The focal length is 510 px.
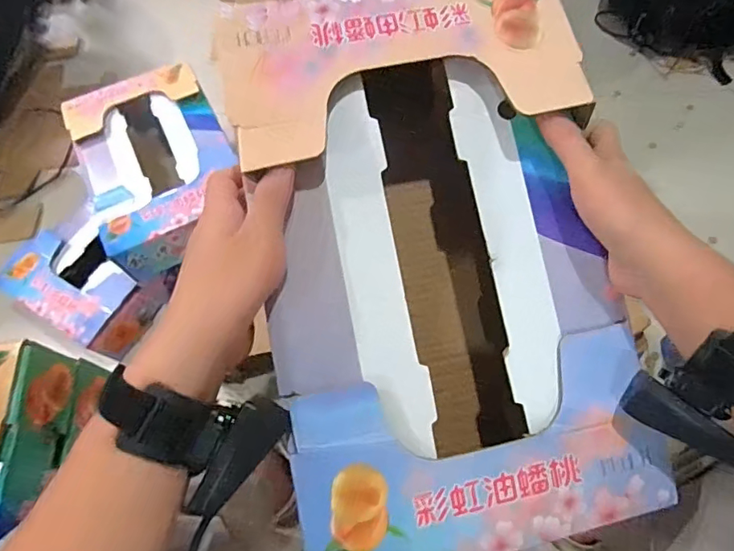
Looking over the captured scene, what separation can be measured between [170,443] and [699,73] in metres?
1.491

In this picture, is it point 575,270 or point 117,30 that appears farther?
point 117,30

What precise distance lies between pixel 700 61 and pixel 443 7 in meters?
1.243

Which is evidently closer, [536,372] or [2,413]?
[536,372]

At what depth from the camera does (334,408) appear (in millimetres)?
342

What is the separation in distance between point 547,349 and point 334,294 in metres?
0.155

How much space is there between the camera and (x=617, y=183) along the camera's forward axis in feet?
1.008

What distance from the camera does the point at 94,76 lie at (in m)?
1.477

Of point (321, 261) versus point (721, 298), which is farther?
point (321, 261)

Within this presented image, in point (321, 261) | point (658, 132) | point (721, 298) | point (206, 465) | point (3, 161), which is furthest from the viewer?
point (3, 161)

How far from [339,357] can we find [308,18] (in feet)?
0.799

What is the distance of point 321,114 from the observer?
348 mm

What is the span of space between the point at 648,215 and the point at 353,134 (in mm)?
206

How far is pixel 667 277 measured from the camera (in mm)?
286

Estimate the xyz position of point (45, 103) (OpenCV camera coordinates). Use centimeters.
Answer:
(-81.4, -44.6, 142.1)

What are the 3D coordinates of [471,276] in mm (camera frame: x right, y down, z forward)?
(94, 0, 439)

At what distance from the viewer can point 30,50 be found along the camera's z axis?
4.762 ft

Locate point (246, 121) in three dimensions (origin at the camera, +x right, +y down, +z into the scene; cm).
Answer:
(-7.9, -10.4, 35.3)

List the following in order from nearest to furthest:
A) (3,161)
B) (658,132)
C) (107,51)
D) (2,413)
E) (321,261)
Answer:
1. (321,261)
2. (2,413)
3. (658,132)
4. (3,161)
5. (107,51)

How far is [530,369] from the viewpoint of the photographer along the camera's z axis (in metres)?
0.345

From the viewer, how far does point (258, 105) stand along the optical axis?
1.167 ft

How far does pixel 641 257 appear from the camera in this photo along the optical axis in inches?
11.72

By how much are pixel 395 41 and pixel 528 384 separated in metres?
0.263
